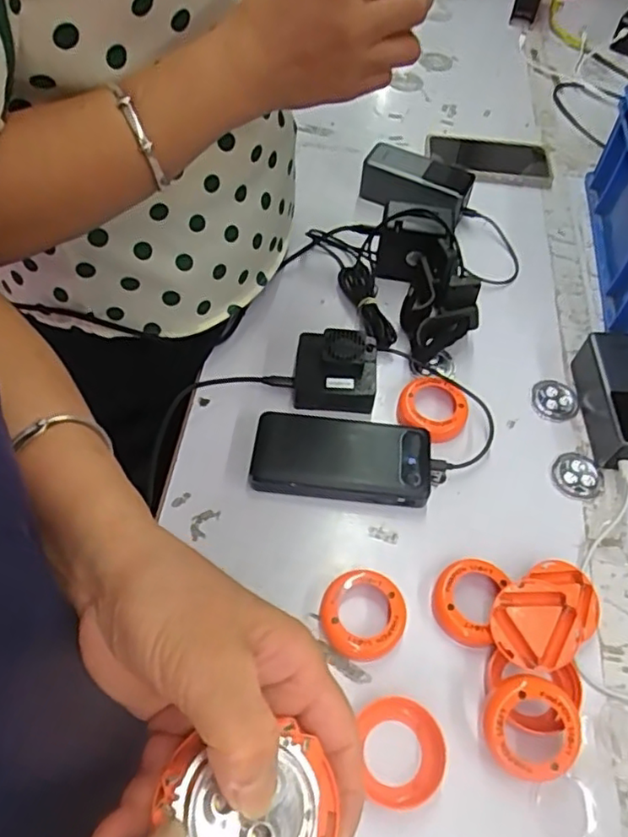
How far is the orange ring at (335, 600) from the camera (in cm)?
47.5
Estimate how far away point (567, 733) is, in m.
0.420
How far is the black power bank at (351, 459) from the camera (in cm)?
54.9
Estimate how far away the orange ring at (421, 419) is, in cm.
58.7
